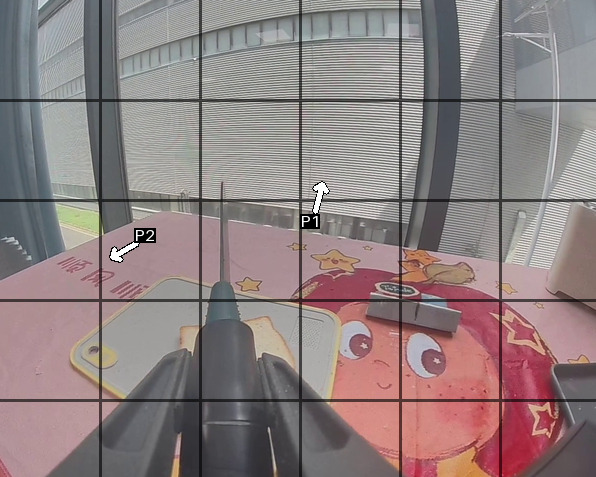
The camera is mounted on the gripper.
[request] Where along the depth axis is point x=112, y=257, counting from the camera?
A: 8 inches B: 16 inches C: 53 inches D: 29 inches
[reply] B
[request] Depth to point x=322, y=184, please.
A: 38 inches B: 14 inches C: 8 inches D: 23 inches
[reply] A
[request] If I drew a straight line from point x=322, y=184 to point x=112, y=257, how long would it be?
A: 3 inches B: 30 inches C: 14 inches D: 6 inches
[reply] B
